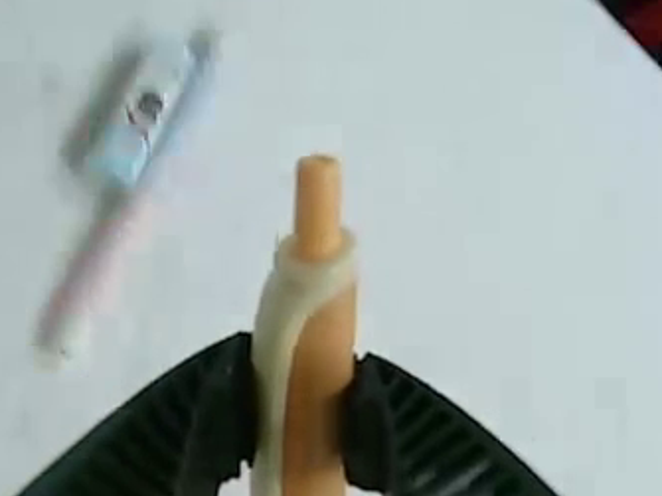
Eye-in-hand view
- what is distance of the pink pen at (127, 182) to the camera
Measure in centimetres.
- about 30.8 centimeters
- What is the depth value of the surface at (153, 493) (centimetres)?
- about 9.9 centimeters
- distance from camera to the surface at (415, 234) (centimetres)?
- about 38.6 centimeters
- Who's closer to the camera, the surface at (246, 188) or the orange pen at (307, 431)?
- the orange pen at (307, 431)
